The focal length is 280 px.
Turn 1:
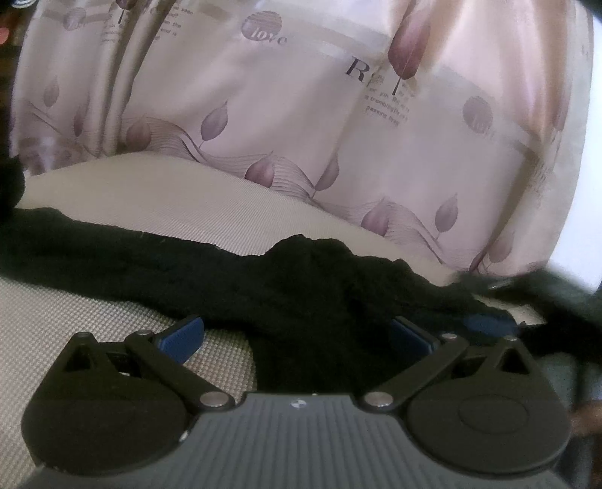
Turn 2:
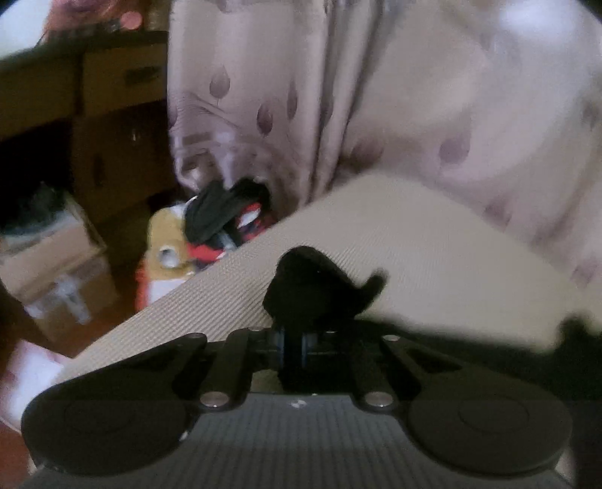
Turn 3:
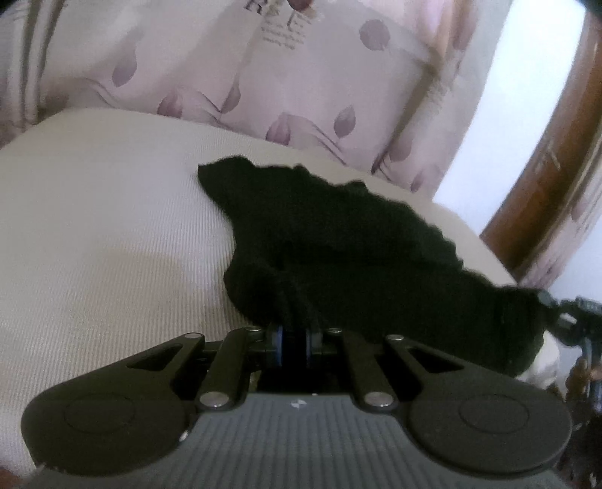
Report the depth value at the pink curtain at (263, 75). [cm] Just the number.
49.0
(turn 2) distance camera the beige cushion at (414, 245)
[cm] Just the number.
33.7
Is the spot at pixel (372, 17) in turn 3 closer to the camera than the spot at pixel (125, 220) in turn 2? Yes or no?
Yes.
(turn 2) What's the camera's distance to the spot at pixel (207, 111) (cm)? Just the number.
60.0
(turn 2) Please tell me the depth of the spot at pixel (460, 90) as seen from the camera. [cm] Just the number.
35.0
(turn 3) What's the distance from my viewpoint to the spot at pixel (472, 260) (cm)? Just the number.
56.3
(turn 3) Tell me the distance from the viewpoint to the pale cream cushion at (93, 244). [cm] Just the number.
20.8
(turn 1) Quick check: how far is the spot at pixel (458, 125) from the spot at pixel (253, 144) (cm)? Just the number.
42.1
